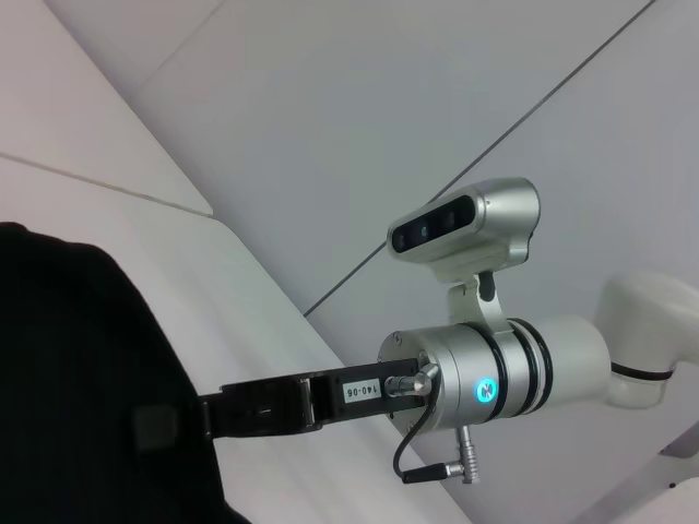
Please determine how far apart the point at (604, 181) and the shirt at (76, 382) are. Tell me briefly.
distance from the point at (604, 181) to the shirt at (76, 382) is roughly 603 mm
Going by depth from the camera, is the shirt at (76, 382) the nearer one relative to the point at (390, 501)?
Yes
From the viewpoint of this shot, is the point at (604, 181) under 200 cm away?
Yes
